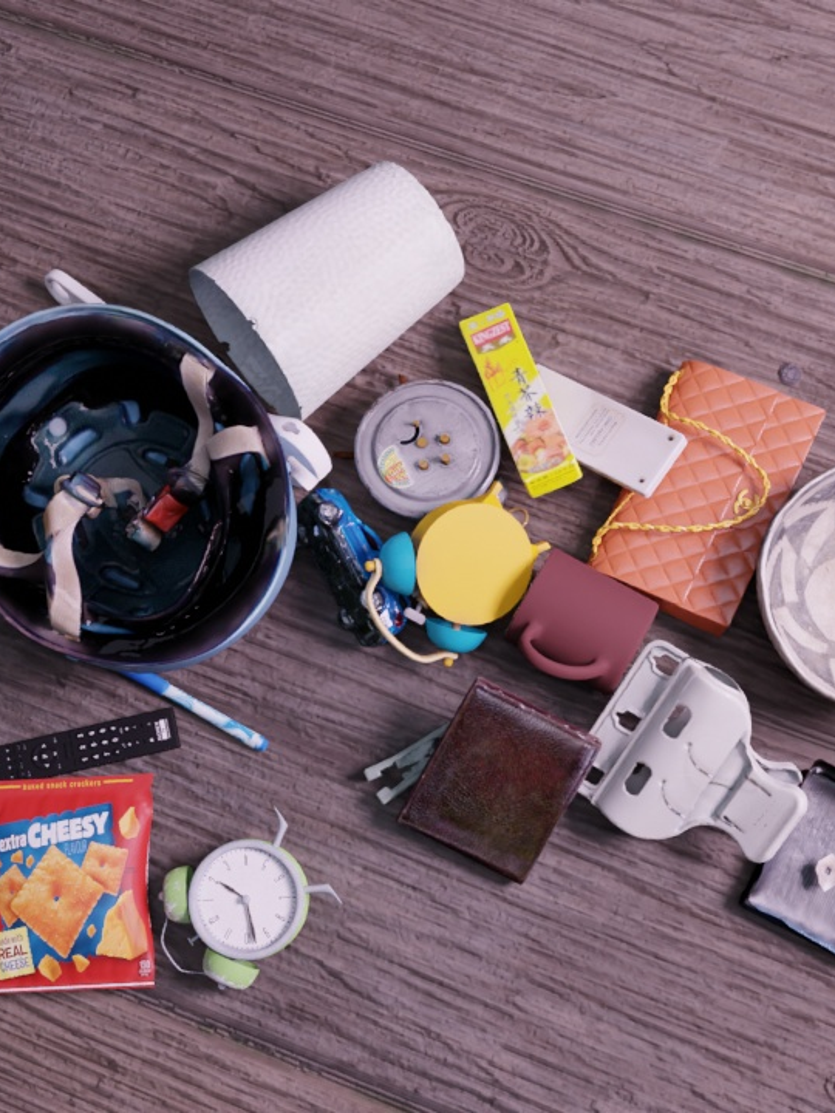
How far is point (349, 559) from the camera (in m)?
0.995
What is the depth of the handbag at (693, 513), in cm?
100.9
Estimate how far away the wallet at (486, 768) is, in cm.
96.7
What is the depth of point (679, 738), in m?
0.915
